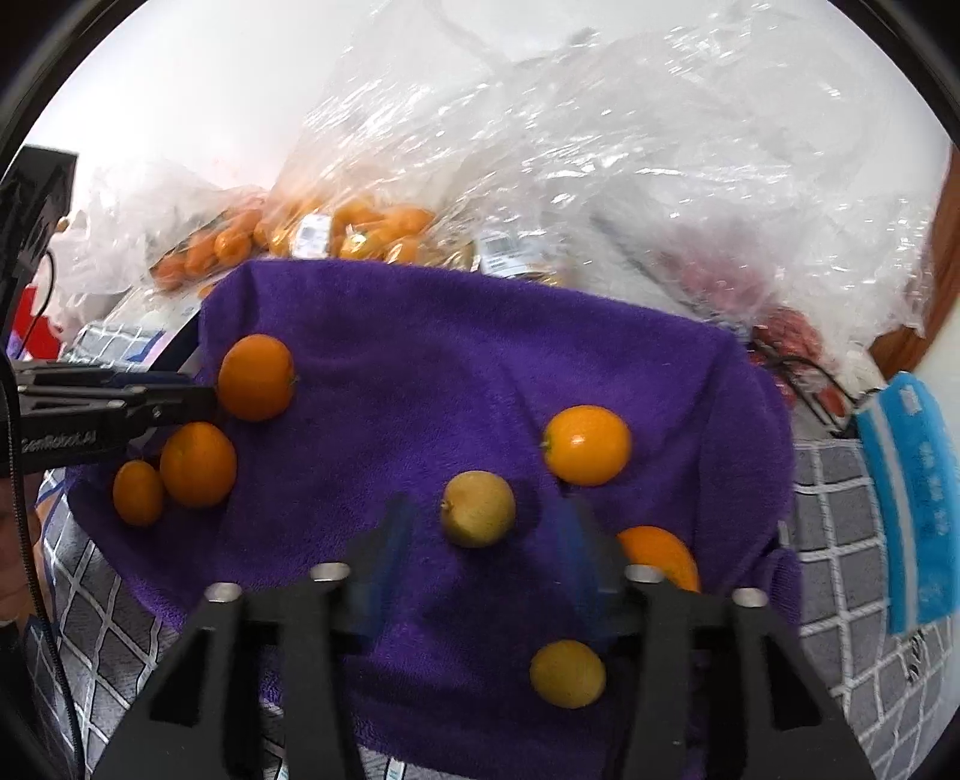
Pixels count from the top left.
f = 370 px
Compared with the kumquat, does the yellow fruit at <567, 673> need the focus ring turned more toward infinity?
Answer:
No.
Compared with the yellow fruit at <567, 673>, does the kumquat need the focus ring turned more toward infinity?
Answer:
Yes.
